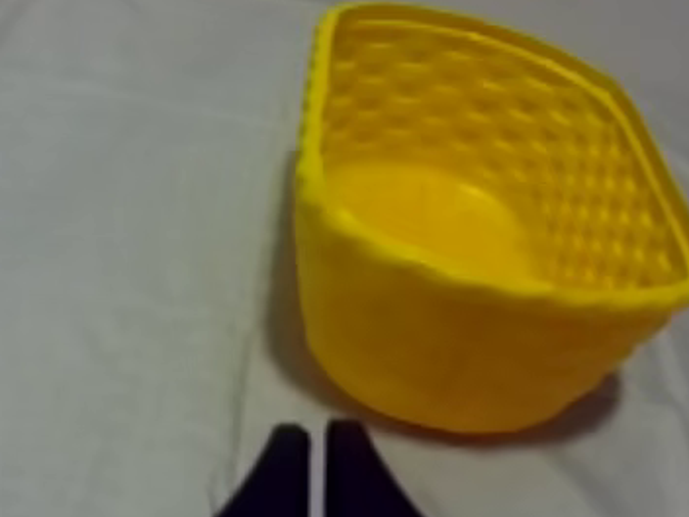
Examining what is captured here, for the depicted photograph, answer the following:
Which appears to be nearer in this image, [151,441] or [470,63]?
[151,441]

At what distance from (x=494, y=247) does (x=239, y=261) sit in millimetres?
151

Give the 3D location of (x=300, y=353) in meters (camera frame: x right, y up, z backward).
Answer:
(-0.020, -0.044, -0.350)

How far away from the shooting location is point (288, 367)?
1.127ft

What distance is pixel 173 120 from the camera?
46.0cm

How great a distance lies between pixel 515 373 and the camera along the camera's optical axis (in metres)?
0.292

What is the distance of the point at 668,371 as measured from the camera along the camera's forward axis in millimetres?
397

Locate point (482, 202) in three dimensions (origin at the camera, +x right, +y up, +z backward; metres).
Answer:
(0.085, 0.034, -0.464)

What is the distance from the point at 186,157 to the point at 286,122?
0.078 m

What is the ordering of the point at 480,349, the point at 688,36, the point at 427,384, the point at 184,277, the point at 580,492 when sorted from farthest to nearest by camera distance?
the point at 688,36 → the point at 184,277 → the point at 580,492 → the point at 427,384 → the point at 480,349

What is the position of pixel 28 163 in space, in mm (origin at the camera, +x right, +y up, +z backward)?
(-178, 54, -401)

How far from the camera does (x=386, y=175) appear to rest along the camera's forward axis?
18.03 inches

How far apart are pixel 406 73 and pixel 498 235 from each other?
0.361ft

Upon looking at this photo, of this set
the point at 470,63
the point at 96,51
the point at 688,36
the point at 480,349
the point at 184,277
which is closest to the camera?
the point at 480,349

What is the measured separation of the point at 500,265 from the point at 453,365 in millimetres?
151

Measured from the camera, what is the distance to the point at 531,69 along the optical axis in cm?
42.9

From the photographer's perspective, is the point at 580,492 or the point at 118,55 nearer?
the point at 580,492

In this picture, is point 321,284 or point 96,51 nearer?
point 321,284

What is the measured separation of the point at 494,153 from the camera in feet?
1.518

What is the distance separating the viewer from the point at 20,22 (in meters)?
0.506

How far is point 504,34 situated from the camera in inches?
16.68

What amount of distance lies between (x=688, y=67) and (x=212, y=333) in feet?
1.779

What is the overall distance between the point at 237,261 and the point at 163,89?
0.161 metres
